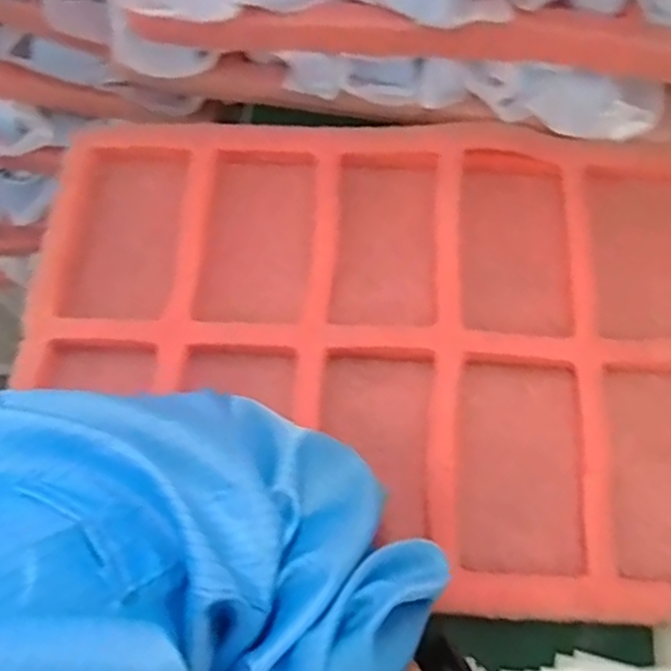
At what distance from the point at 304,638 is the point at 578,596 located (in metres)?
0.185

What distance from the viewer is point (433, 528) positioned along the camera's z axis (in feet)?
1.320

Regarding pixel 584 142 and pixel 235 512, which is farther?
pixel 584 142

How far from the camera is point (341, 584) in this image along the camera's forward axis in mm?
301

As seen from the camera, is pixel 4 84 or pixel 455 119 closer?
pixel 455 119

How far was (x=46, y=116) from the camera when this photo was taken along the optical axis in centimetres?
65.0

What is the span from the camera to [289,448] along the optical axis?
34.8cm

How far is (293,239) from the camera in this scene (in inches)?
19.55

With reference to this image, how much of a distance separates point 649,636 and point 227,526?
0.263 m

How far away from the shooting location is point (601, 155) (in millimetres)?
500

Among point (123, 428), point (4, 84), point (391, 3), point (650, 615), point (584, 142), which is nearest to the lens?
point (123, 428)

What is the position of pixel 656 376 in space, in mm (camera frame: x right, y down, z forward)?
(209, 27, 435)

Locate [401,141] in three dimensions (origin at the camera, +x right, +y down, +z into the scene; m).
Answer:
(0.049, -0.140, 0.508)

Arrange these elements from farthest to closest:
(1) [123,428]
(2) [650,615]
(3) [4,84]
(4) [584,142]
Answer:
1. (3) [4,84]
2. (4) [584,142]
3. (2) [650,615]
4. (1) [123,428]

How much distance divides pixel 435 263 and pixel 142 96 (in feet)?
1.079

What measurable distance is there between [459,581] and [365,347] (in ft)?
0.515

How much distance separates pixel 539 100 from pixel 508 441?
24.3 centimetres

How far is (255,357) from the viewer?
18.50 inches

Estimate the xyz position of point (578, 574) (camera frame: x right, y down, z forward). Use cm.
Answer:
(14.3, 14.1, 39.5)

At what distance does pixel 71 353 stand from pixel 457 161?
29.5cm

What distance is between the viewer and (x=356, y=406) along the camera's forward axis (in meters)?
0.451

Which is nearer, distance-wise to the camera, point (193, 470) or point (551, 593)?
point (193, 470)

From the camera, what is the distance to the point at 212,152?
20.47 inches
